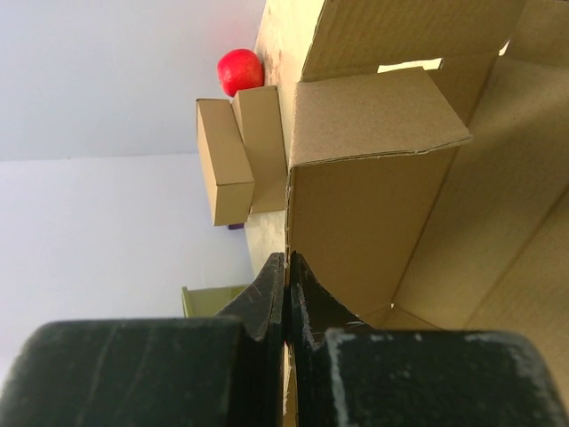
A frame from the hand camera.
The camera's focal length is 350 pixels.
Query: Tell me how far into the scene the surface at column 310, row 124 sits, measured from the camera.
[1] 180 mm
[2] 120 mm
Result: 2
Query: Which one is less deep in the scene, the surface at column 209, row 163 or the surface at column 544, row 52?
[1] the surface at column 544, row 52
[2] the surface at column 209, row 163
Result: 1
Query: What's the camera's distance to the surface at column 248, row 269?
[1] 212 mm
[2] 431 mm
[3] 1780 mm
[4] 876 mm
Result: 4
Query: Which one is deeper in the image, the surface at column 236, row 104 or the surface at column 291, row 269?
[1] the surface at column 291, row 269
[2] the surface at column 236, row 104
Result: 2
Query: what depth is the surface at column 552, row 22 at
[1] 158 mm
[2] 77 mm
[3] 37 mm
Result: 1
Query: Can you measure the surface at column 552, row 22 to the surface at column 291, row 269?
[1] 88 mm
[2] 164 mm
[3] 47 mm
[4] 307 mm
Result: 2
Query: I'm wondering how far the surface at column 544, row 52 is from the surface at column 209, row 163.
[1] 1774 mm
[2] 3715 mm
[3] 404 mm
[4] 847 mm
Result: 3
